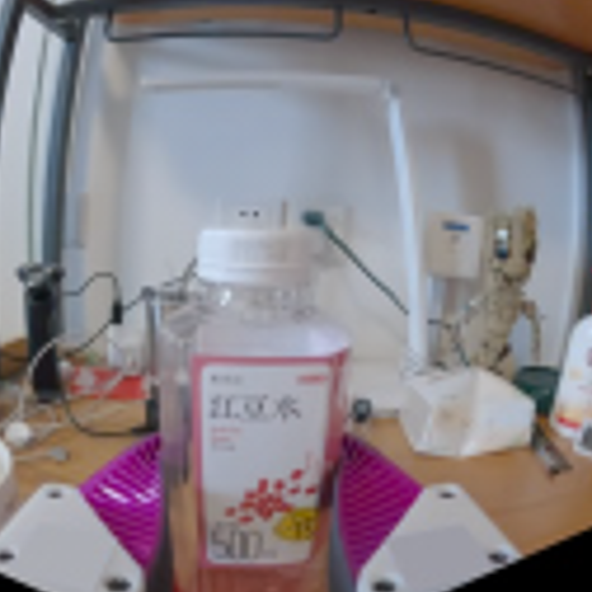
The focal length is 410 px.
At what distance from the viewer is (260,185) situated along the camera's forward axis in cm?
53.9

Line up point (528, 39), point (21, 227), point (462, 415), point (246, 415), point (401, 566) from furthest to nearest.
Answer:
point (21, 227), point (528, 39), point (462, 415), point (246, 415), point (401, 566)

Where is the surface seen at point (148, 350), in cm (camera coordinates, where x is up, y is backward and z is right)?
(-7.1, -49.5, -18.5)

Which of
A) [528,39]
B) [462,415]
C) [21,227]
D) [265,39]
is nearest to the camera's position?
[462,415]

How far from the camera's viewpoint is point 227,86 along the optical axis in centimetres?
45.0

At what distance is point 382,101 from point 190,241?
1.107 ft

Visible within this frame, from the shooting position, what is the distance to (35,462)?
0.922 feet

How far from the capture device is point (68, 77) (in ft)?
1.510

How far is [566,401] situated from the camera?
38.2cm

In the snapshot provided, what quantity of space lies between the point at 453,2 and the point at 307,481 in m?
0.538

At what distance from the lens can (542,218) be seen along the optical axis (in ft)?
1.857

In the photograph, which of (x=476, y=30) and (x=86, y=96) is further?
(x=86, y=96)

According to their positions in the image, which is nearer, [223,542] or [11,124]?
[223,542]

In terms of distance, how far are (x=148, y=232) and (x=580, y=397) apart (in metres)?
0.596

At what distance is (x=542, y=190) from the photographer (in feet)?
1.833

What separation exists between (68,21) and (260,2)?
0.893 ft

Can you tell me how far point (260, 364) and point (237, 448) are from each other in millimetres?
25

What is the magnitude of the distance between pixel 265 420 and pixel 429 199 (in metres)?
0.519

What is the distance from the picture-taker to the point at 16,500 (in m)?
0.153

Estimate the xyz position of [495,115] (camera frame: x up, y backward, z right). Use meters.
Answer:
(0.269, -0.537, 0.319)

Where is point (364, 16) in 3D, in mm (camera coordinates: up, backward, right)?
(360, -441, 101)

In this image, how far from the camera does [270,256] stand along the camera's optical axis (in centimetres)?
11.3

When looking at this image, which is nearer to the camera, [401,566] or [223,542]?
[401,566]
